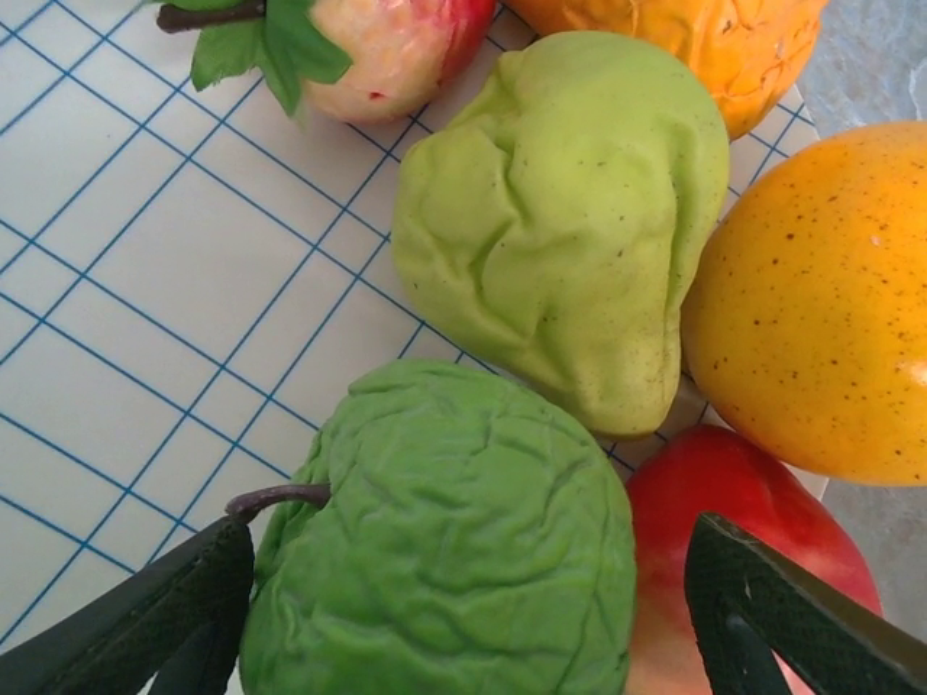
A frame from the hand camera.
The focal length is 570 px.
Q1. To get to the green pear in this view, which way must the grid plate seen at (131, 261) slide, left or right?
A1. Right

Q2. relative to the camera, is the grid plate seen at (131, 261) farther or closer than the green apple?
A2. Farther

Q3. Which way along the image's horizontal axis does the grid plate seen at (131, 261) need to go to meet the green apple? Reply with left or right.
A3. Right

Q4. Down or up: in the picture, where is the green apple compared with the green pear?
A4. Down

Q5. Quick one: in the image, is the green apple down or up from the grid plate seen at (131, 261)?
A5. Down

